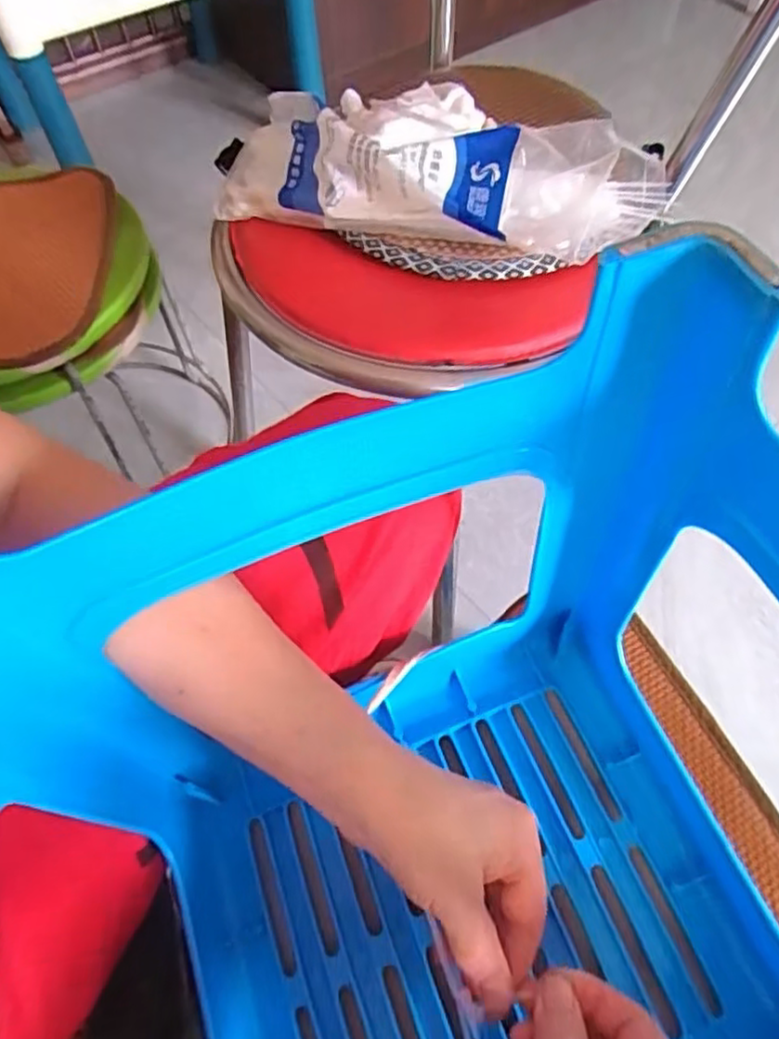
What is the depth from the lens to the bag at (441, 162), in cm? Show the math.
Edges: (245, 139), (666, 193)
Actual size parallel to the image plane ≈ 34.0 cm
Size in pixels = √((666 − 245)² + (193 − 139)²) = 424 px
Focal length ≈ 680 px
Distance from the camera = focal length × actual size ÷ size in pixels = 680 × 34.0 ÷ 424 = 54.5 cm
